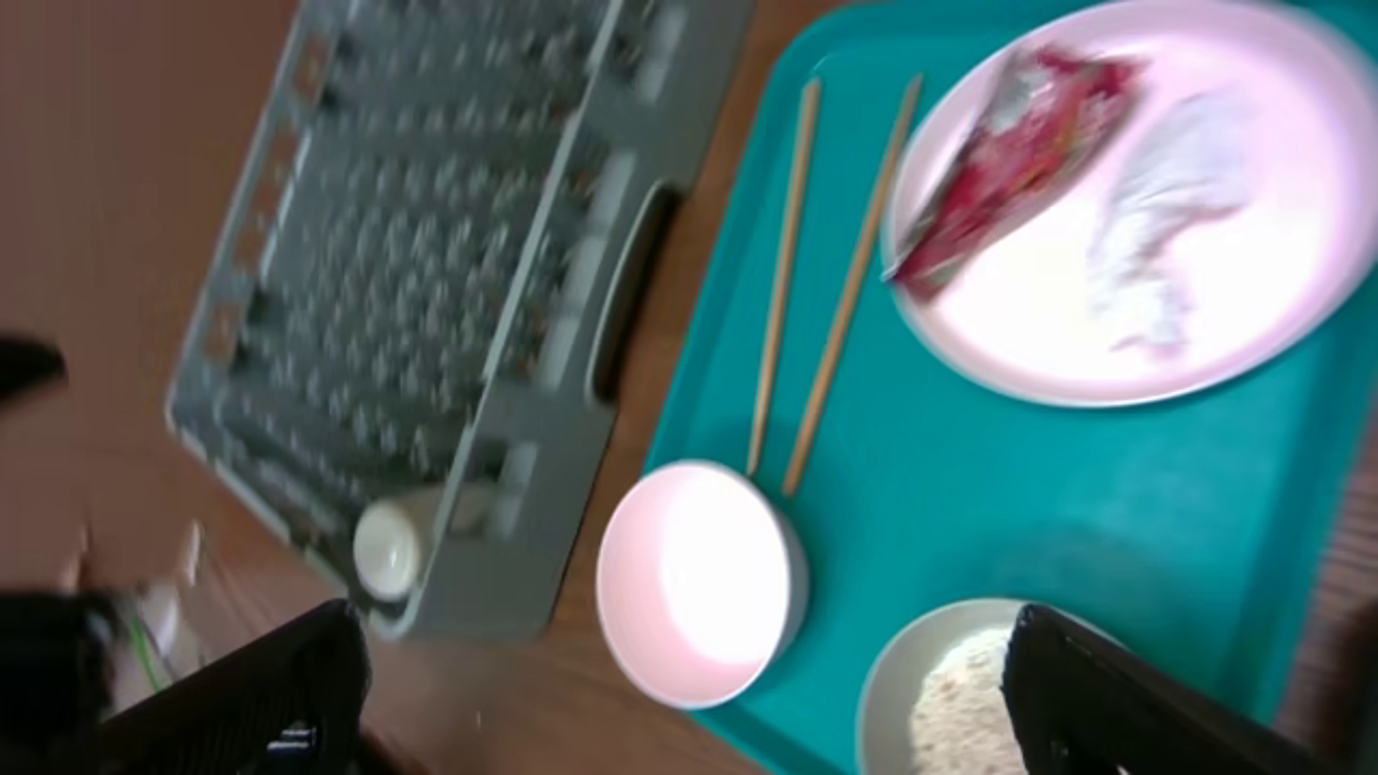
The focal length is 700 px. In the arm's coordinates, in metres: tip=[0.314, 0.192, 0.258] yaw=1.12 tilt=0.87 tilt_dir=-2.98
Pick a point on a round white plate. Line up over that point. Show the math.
Round white plate: pixel (1271, 265)
Going straight down, the gripper lands at: (1020, 585)
Gap right in the picture ~ 0.105 m
Gap up in the picture ~ 0.121 m
Picture right, in the arm's axes = (cos(yaw), sin(yaw)) = (cos(1.12), sin(1.12)) = (0.436, 0.900)
Picture up, in the arm's axes = (-sin(yaw), cos(yaw)) = (-0.900, 0.436)
Move = gap right * picture right + gap up * picture up = 0.105 * (0.436, 0.900) + 0.121 * (-0.900, 0.436) = (-0.063, 0.147) m
Target = tip + move = (0.314, 0.192) + (-0.063, 0.147) = (0.251, 0.339) m
Length of the move = sqrt((-0.063)**2 + 0.147**2) = 0.160 m
Lined up already (within 0.02 m)? 0.160 >= 0.02, so no
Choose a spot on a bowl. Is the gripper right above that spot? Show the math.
Bowl: pixel (700, 556)
Going straight down, the gripper lands at: (1020, 585)
Gap right in the picture ~ -0.157 m
Gap up in the picture ~ 0.013 m
Picture right, in the arm's axes = (cos(yaw), sin(yaw)) = (cos(1.12), sin(1.12)) = (0.436, 0.900)
Picture up, in the arm's axes = (-sin(yaw), cos(yaw)) = (-0.900, 0.436)
Move = gap right * picture right + gap up * picture up = -0.157 * (0.436, 0.900) + 0.013 * (-0.900, 0.436) = (-0.080, -0.136) m
Target = tip + move = (0.314, 0.192) + (-0.080, -0.136) = (0.234, 0.056) m
Length of the move = sqrt((-0.080)**2 + (-0.136)**2) = 0.158 m
Lined up (within 0.02 m)? 0.158 >= 0.02, so no
